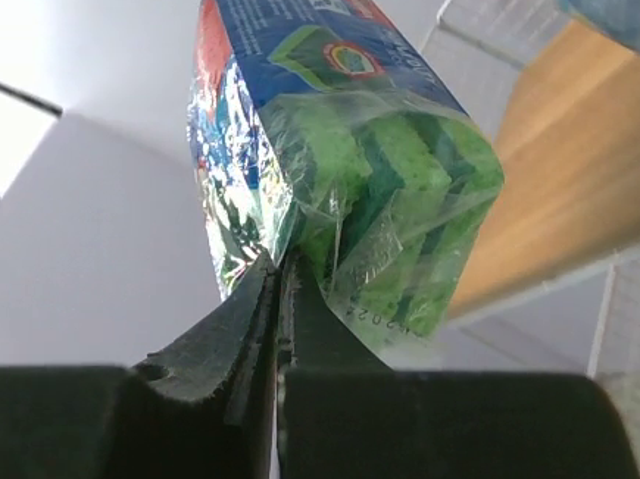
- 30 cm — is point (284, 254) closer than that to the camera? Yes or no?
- yes
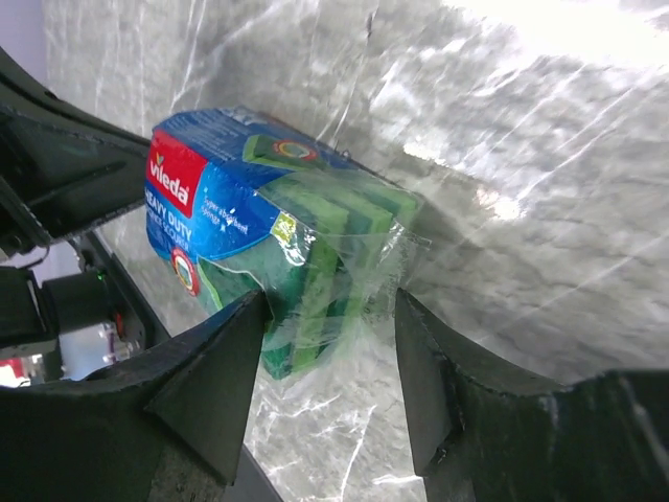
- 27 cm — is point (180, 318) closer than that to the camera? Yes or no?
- no
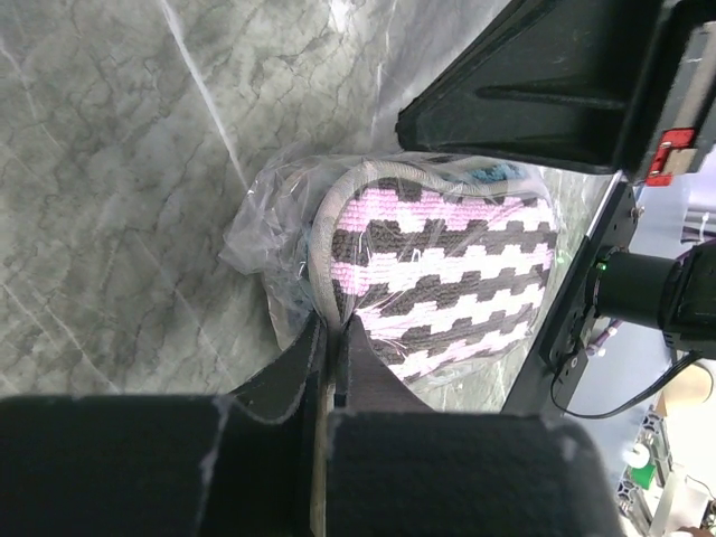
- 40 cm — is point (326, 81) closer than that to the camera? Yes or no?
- yes
